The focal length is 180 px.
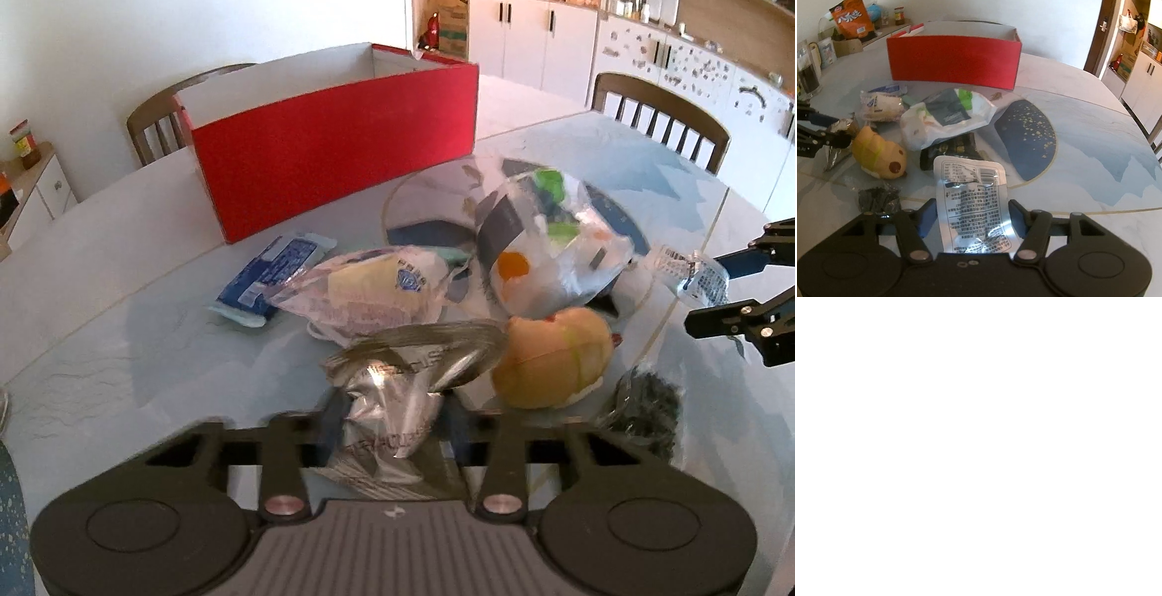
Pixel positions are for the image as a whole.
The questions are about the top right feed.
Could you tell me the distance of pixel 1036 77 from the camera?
440 millimetres

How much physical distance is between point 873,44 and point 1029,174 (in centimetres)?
90.6

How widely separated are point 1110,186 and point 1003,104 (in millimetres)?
234

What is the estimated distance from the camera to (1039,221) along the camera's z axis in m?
0.080

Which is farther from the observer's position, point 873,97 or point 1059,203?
point 873,97

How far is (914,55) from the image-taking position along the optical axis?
1.078ft

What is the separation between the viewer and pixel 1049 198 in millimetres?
202

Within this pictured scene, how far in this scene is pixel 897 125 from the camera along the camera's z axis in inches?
10.58

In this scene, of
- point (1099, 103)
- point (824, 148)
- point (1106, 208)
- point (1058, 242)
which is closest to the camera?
point (1058, 242)

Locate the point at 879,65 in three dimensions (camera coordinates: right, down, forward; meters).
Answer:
(-0.302, -0.257, 0.454)

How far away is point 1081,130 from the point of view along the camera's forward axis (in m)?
0.303

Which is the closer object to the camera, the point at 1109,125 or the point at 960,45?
the point at 960,45

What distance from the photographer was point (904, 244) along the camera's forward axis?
5.8 centimetres

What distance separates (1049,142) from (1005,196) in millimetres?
168

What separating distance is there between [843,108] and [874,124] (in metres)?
0.132

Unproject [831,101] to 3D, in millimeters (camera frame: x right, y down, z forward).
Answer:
(-354, -122, 323)

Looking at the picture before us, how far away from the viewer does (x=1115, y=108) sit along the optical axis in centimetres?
40.0
